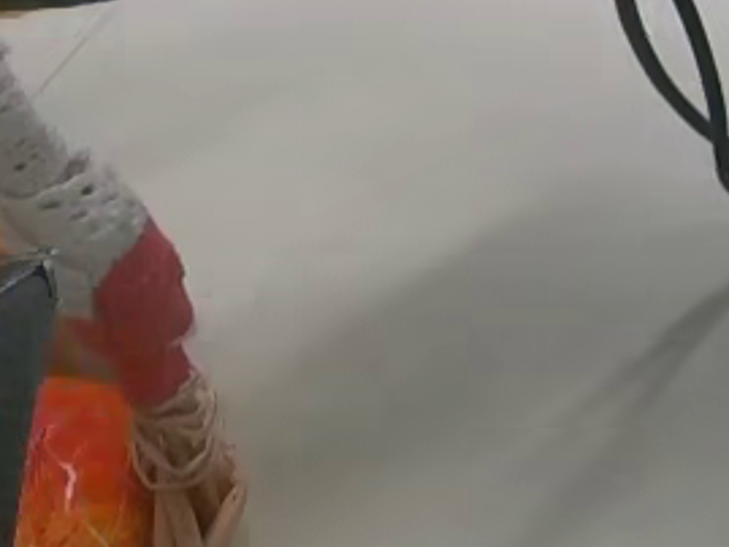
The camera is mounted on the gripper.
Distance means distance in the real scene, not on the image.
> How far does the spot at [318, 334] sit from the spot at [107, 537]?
About 16.8 cm.
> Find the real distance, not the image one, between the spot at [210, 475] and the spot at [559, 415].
Somewhere around 16.2 cm.
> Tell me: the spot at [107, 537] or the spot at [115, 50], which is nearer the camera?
Going with the spot at [107, 537].
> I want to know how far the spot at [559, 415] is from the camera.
Somewhere near 33.8 cm.
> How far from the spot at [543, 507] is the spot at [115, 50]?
That's roughly 32.4 cm.
